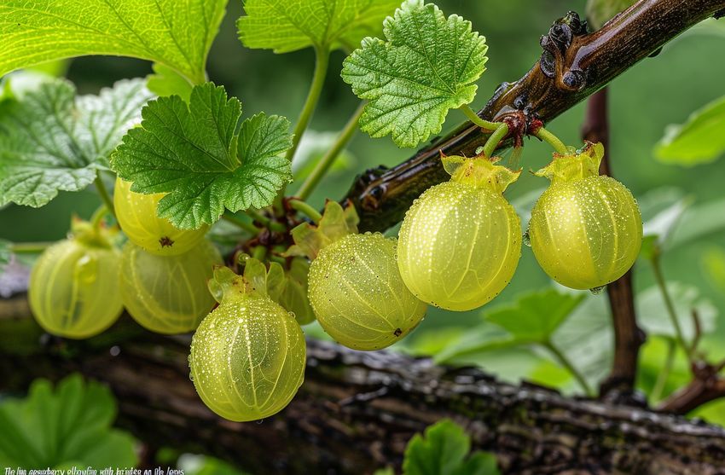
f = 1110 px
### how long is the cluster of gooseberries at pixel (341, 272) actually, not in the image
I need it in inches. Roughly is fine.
around 4 inches

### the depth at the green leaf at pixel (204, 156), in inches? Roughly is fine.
Somewhere near 7 inches.

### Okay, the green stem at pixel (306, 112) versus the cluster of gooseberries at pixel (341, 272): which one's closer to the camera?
The cluster of gooseberries is in front.

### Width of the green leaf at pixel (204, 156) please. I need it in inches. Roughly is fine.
Something like 1 inch.

